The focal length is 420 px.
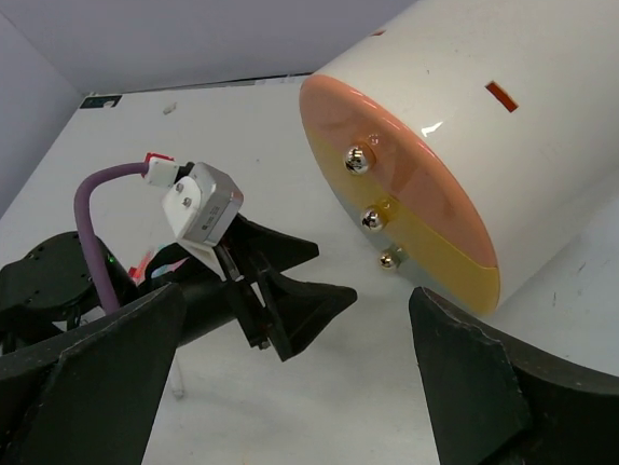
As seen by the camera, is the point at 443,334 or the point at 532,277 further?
the point at 532,277

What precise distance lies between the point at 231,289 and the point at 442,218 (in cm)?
15.2

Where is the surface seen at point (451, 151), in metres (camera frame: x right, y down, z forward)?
(0.081, -0.046, 0.243)

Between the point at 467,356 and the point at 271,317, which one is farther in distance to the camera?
the point at 271,317

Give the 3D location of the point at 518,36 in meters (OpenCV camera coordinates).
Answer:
(0.130, -0.122, 0.264)

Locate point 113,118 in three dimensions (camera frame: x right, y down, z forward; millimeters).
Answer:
(-390, -227, 849)

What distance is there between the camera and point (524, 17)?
269mm

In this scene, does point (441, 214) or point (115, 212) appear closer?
point (441, 214)

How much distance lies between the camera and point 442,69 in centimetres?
26.1

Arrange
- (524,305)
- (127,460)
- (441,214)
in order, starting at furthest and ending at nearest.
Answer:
(524,305), (441,214), (127,460)

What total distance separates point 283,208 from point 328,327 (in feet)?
0.611

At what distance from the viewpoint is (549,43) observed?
0.857 ft

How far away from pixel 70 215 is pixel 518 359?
0.789m

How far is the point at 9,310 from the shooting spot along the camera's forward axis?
0.783 feet

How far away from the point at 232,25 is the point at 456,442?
741mm

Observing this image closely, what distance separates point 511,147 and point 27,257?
0.303m

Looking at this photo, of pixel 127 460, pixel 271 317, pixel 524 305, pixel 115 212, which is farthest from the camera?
pixel 115 212

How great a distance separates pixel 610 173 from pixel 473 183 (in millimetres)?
125

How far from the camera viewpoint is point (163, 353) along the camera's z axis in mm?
129

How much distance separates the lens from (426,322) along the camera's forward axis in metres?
0.130

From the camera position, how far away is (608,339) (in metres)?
0.372

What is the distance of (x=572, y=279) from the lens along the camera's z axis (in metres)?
0.410

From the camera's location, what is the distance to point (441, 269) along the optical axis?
1.070 feet
